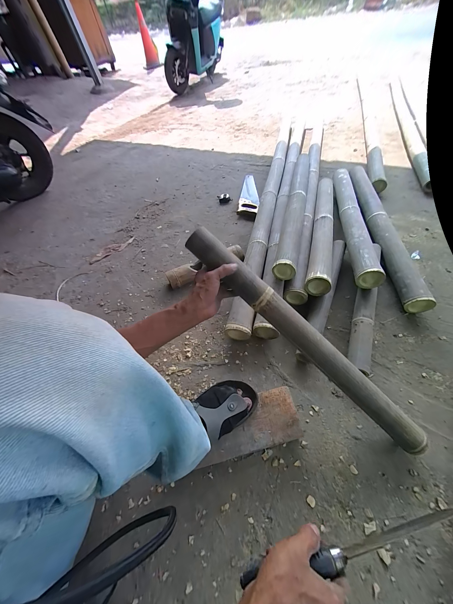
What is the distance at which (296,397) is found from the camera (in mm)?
598

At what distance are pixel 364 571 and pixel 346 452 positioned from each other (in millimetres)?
190

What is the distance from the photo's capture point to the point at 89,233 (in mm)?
1192

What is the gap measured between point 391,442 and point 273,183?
126.1 centimetres

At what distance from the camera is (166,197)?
4.614 feet

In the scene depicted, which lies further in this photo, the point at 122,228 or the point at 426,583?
the point at 122,228

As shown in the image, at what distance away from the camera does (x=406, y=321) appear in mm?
720

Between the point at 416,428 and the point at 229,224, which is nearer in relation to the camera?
the point at 416,428

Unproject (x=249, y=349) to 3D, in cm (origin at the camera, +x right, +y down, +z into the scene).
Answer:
(7.7, 16.0, 70.1)

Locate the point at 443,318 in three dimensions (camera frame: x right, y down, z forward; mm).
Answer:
(741, 57, 716)

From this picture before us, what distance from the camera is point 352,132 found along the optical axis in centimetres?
192.5

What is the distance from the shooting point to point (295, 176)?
3.911 ft

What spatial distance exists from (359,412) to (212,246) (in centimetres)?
58.6

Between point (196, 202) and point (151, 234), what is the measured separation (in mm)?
397

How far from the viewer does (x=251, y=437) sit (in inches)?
19.81

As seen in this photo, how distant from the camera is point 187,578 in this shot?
418mm

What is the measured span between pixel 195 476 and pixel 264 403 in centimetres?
23.9

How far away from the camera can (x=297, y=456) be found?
1.702 feet

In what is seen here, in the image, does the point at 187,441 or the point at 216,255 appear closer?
the point at 187,441

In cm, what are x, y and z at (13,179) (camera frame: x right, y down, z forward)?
(-130.8, -75.4, 128.6)

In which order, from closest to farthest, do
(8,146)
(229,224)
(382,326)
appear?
1. (382,326)
2. (229,224)
3. (8,146)

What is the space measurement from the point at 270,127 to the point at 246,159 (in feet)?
2.821

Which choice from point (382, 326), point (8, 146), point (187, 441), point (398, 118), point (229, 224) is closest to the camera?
point (187, 441)
